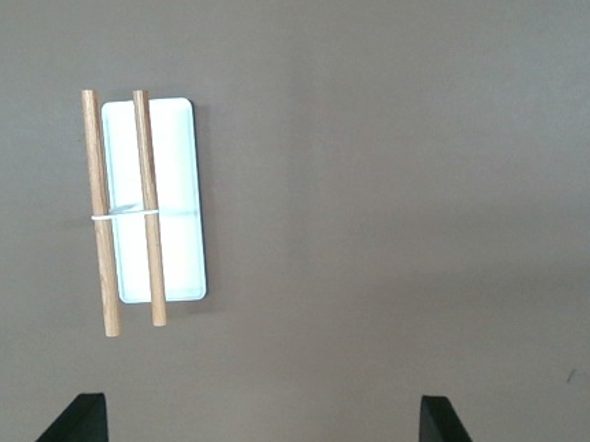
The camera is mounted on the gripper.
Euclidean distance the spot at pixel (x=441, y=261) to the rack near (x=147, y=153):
36.2 cm
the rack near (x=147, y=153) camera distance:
53.4 cm
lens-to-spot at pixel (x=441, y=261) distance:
64.4 cm
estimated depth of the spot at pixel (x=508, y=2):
61.3 cm
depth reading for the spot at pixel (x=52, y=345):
66.2 cm
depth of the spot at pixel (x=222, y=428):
67.0 cm
